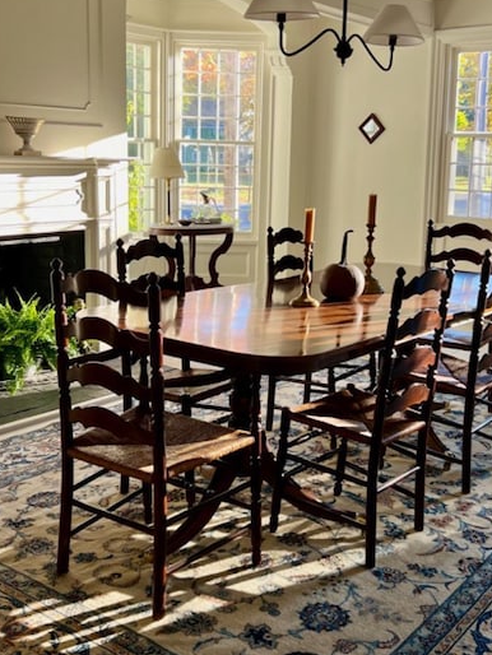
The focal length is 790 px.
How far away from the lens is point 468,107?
681 centimetres

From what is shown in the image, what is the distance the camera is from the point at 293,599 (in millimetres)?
2581

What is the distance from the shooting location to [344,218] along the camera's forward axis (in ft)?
24.7

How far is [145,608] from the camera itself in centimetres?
253

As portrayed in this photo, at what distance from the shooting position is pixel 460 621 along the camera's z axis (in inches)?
97.1

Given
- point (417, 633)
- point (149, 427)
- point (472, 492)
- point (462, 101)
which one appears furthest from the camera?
point (462, 101)

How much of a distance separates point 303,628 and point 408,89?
5.65 metres

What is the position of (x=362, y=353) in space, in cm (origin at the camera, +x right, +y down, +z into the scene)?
(43, 9, 287)

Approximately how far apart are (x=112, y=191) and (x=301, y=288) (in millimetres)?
2030

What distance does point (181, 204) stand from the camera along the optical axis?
7249 mm

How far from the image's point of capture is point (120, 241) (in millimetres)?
3844

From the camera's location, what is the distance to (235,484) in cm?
330

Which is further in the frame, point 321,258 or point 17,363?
point 321,258

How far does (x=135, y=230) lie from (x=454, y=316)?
406cm

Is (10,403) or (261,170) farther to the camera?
(261,170)

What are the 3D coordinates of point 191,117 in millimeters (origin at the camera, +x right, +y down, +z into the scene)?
(-493, -1916, 7140)

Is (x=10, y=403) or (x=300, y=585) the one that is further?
(x=10, y=403)

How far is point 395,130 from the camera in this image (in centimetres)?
712

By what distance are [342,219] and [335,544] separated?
16.4 feet

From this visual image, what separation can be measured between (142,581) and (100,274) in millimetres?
1043

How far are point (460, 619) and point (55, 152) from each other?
3604 mm

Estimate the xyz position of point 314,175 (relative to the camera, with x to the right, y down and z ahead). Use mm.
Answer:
(659, -1473, 7533)

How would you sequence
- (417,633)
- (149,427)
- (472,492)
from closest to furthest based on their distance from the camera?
(417,633), (149,427), (472,492)
